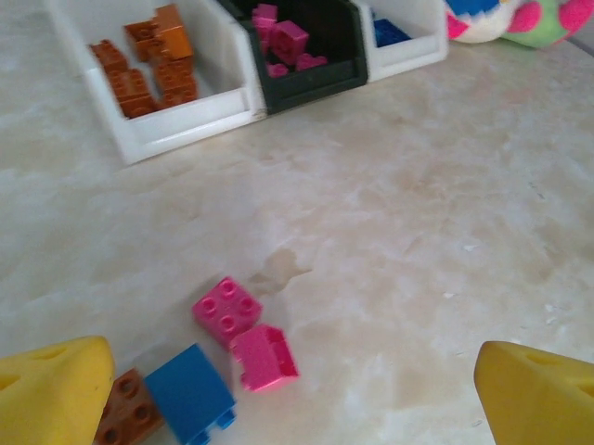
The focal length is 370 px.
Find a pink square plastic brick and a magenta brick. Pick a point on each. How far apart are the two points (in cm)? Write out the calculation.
Pink square plastic brick: at (227, 311), depth ≈ 22.1 cm
Magenta brick: at (288, 39), depth ≈ 37.8 cm
Difference across the image ≈ 24.8 cm
Depth difference = 37.8 − 22.1 = 15.7 cm
Total distance = √(difference across the image² + depth difference²) = √(24.8² + 15.7²) = 29.4 cm
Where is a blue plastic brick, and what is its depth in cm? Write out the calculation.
Position in the image: (192, 398)
Edges: (168, 361), (211, 426)
Size in pixels = √((211 − 168)² + (426 − 361)²) = 78 px
Physical size ≈ 3.9 cm
Distance = focal length × physical size / size in pixels = 370 × 3.9 / 78 = 18.5 cm
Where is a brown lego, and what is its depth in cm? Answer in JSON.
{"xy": [131, 417], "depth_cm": 18.3}
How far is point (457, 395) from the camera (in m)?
0.233
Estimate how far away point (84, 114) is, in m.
0.318
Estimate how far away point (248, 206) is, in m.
0.291
